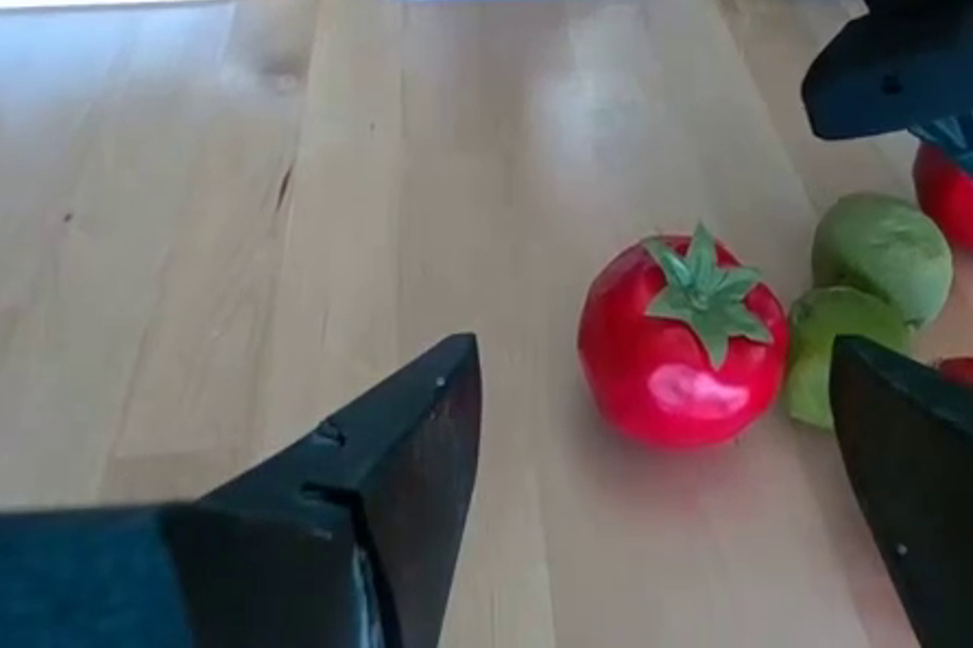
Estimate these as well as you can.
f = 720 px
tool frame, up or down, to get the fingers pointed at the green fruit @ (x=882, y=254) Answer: down
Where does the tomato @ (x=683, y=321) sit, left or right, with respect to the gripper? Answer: right
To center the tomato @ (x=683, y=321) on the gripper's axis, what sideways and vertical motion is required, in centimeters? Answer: 1.6 cm to the right, 3.5 cm down
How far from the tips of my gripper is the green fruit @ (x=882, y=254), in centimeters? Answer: 18.5 cm
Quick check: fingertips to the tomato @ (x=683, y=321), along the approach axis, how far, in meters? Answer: 0.093 m
